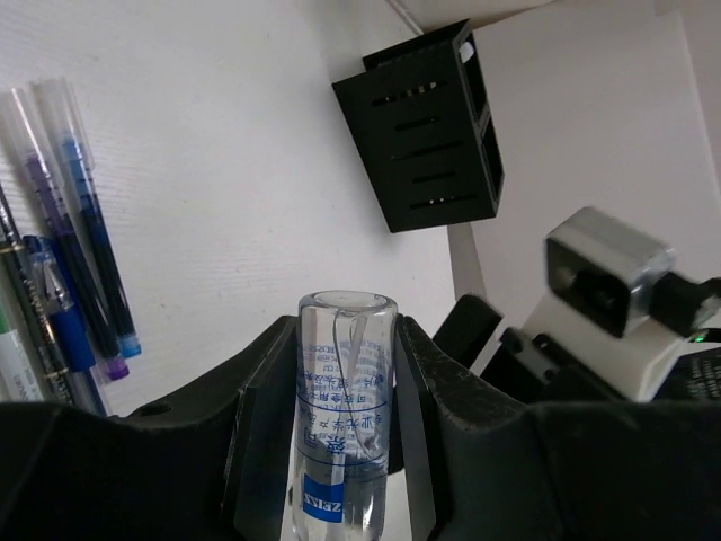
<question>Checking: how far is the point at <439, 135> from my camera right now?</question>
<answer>It's roughly 45.0 centimeters from the lens.</answer>
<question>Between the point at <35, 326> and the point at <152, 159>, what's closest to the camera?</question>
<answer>The point at <35, 326>, it seems.</answer>
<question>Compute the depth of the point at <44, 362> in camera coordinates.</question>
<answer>Looks like 19.2 centimeters.</answer>
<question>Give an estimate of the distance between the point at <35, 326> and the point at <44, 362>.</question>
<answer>1.6 centimeters or so.</answer>
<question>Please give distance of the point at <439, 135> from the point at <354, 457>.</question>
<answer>They're about 38.3 centimeters apart.</answer>
